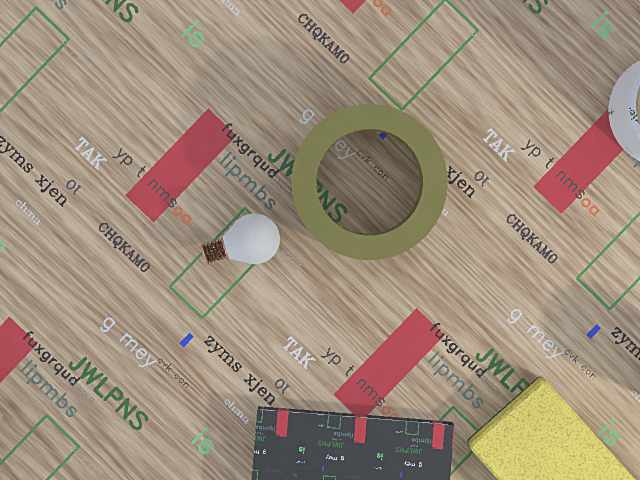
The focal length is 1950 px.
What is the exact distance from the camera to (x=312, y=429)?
1.419 metres

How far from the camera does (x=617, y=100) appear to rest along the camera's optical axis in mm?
1388

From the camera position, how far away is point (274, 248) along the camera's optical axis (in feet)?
4.625

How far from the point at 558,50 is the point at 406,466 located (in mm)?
324

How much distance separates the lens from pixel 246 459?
1.442 m

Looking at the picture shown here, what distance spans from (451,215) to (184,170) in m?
0.199

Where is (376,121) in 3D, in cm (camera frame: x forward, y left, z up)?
(138.6, -4.0, 8.4)

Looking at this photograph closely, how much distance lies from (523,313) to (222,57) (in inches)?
11.43

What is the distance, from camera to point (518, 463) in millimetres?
1413

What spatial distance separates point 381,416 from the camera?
144.0 centimetres

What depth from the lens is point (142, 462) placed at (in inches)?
56.77

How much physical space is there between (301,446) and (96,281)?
0.635 feet

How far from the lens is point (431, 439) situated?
4.657 feet

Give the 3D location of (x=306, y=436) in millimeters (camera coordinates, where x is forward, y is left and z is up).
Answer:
(1419, 10, -143)

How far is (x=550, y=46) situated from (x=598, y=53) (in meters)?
0.036

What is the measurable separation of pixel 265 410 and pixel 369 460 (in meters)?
0.084

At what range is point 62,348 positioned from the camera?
1439 millimetres

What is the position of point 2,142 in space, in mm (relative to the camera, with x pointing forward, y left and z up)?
(1434, 233, 72)
